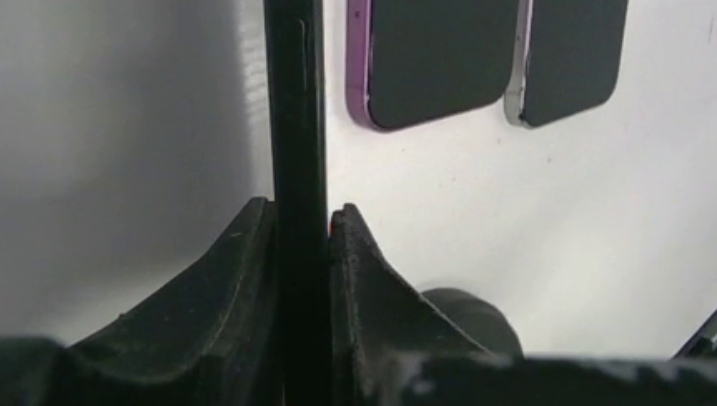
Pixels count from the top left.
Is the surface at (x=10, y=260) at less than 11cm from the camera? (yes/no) no
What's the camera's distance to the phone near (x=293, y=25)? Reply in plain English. 10cm.
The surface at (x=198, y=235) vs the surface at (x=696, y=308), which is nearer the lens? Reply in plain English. I'd say the surface at (x=198, y=235).
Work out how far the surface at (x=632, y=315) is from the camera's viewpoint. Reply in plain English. The surface at (x=632, y=315) sits about 41cm away.
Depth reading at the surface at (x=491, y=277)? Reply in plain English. Its depth is about 29cm.
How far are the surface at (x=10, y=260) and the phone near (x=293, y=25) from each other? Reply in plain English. About 9cm, straight-line.
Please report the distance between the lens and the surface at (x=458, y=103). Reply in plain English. It's about 23cm away.
